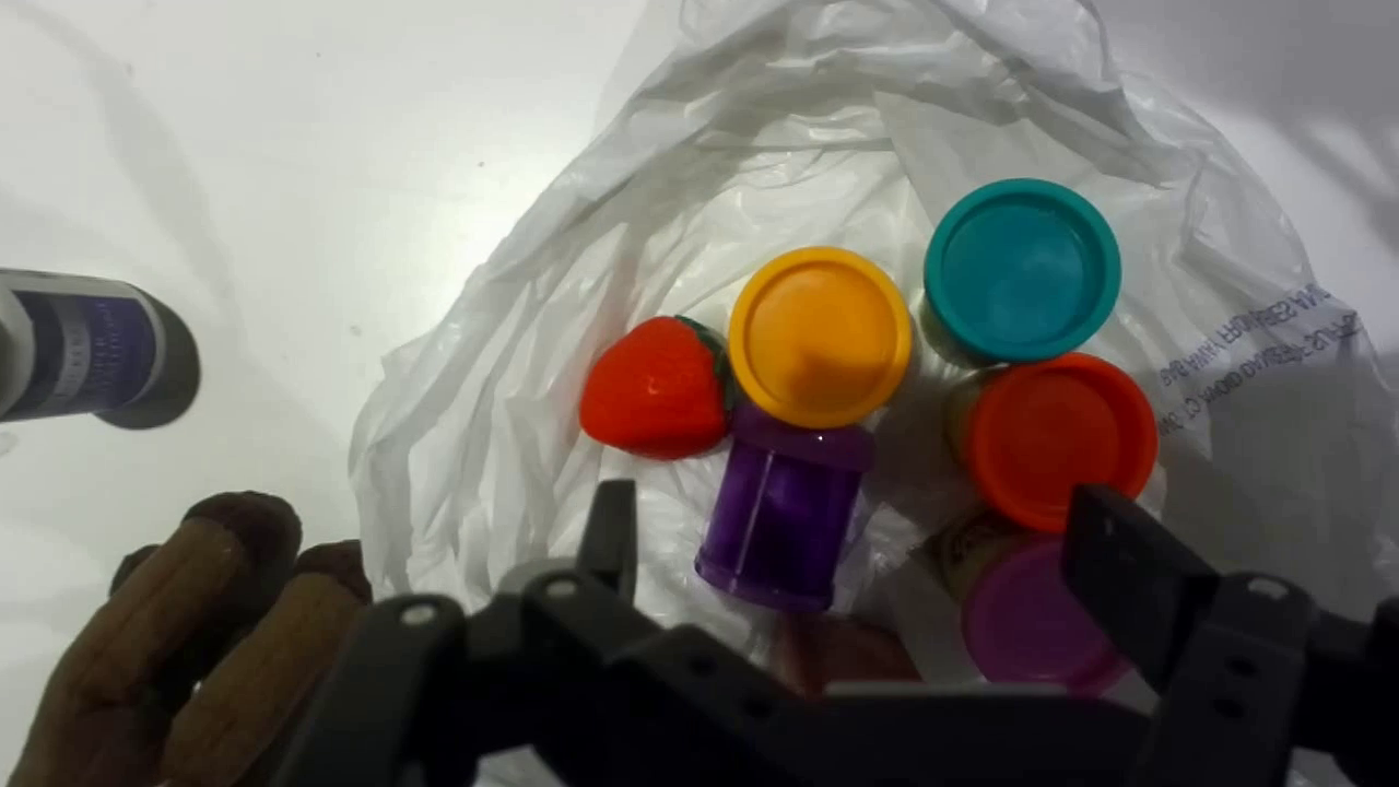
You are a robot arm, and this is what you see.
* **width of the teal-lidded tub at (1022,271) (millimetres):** 53
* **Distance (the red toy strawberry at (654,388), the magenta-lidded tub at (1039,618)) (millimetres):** 131
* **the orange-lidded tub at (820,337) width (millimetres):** 51
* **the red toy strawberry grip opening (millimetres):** 43
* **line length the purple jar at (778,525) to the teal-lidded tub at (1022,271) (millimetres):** 101
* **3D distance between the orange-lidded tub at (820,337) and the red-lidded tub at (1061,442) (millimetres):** 76
